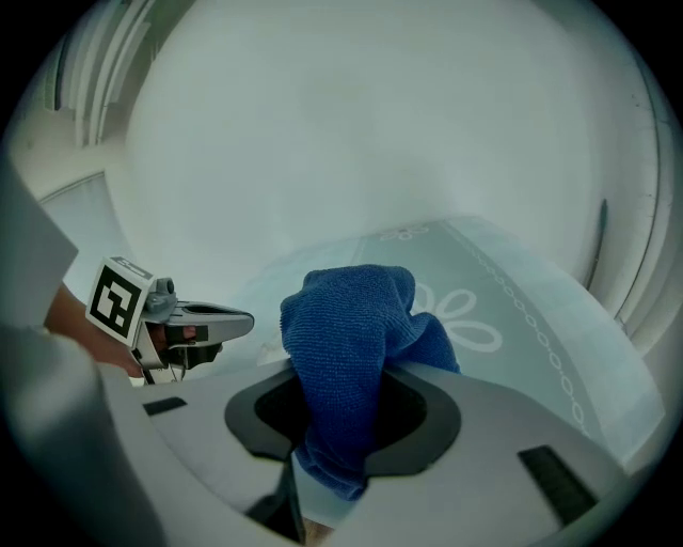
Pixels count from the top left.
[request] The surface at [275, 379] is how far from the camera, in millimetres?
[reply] roughly 66 millimetres
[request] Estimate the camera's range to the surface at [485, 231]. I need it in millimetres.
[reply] roughly 330 millimetres
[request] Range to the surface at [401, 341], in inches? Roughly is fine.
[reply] roughly 3 inches
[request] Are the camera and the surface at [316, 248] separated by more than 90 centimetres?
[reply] no
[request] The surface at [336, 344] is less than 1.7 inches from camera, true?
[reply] no
